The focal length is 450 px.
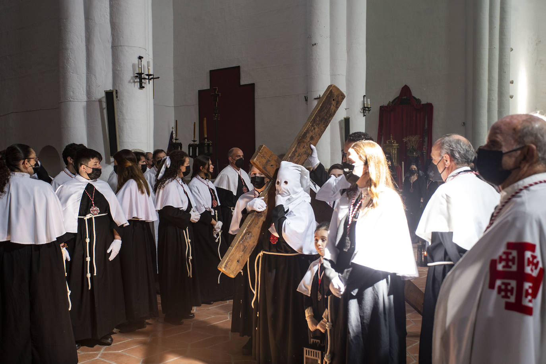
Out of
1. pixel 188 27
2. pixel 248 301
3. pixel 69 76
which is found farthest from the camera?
pixel 188 27

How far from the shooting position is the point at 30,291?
12.5 feet

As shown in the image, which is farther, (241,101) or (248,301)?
(241,101)

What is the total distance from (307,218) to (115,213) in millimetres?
2304

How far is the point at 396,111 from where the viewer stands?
14359mm

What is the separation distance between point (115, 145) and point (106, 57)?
5.07ft

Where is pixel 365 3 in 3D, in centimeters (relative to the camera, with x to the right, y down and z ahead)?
(208, -402, 1007)

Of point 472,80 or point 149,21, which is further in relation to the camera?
point 472,80

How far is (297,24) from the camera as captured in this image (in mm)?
10008

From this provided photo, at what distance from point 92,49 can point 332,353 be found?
670 cm

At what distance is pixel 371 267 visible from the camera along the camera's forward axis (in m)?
2.69

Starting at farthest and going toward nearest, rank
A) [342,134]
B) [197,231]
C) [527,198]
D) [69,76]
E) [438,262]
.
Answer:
[342,134], [69,76], [197,231], [438,262], [527,198]

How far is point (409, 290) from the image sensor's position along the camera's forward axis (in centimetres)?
367

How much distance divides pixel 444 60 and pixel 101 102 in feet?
34.4

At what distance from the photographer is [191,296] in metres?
5.42

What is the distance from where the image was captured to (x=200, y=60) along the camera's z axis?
472 inches

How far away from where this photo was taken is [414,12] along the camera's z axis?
14195 mm

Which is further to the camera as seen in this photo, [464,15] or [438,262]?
[464,15]

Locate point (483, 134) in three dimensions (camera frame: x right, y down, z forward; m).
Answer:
(5.97, -1.35, 12.64)

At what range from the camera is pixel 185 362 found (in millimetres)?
4121

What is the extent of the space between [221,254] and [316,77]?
4828 millimetres

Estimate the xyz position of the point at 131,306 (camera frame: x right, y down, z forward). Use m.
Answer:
(-1.60, 1.41, 5.04)

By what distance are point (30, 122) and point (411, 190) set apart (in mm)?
9093
